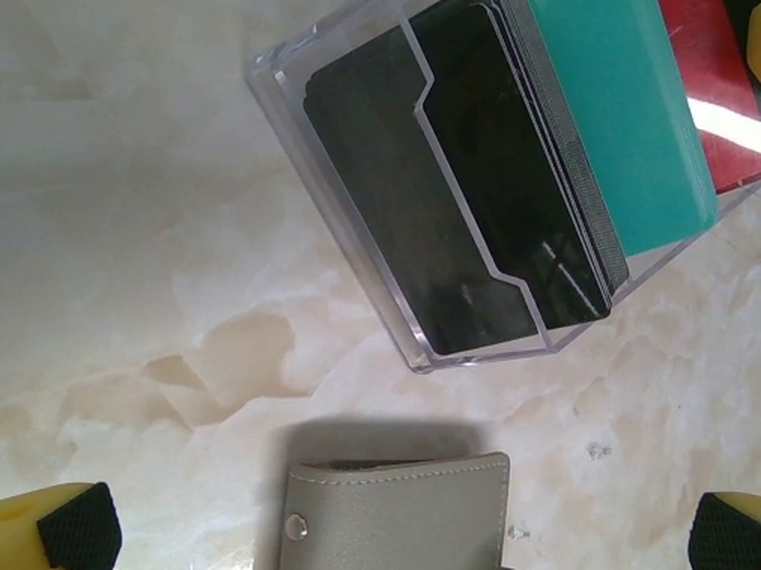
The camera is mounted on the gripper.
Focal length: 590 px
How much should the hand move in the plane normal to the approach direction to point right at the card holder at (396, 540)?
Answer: 0.1 in to the left, 2.5 in down
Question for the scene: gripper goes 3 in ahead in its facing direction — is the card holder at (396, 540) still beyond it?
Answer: No
